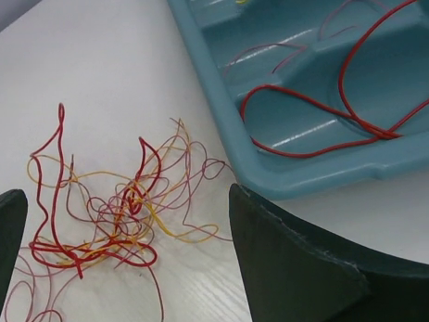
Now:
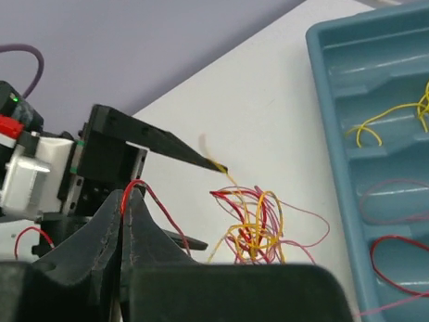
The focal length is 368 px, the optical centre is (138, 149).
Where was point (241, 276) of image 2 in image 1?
on the gripper
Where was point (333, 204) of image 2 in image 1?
[195, 91]
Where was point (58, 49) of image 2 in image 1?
out of view
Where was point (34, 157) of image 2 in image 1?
out of view
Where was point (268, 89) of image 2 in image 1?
[112, 3]
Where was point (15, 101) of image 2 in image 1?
moved
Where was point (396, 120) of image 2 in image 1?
out of view
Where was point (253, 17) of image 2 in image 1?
out of view
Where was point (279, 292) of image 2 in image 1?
on the gripper
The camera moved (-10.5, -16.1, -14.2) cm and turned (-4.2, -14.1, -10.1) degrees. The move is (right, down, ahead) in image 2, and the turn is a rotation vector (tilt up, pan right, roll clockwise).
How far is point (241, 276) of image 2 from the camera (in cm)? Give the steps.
Match in image 1: it moves with the camera, so can't triangulate
Depth by eye ≈ 3.3 cm
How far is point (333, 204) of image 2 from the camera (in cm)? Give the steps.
Match in image 1: (195, 91)
Lens distortion: small
Corrected for the turn = (195, 91) rotated by (4.2, 14.1, 10.1) degrees = (308, 78)
Disparity in y = 78 - 204 = -126 px
Pixels from centre = 78 - 149 = -71 px
Depth = (focal length * move down - pixels from centre * move ahead) / disparity = (368 * (-16.1) - (-71) * (-14.2)) / (-126) = (-5924.8 - 1008.2) / (-126) = -6933 / (-126) = 55.0 cm
